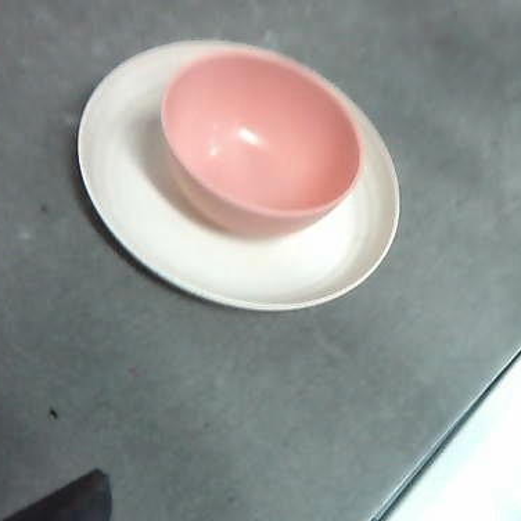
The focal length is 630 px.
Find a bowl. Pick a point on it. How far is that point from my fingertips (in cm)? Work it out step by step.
Where the fingertips would meet: pixel (350, 484), depth ≈ 12.3 cm
Bowl: pixel (262, 139), depth ≈ 43.0 cm
Ahead = object depth - fingertip depth = 43.0 - 12.3 = 30.7 cm
Right of the fingertips ≈ -5.8 cm
Down from the fingertips ≈ -16.2 cm
Total distance = sqrt(ahead^2 + right^2 + down^2) = sqrt(30.7^2 + (-5.8)^2 + (-16.2)^2) = 35.2 cm
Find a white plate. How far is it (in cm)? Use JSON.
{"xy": [312, 266], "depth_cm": 40.8}
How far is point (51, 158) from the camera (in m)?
0.382
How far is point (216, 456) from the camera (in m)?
0.339
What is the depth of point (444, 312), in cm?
43.7
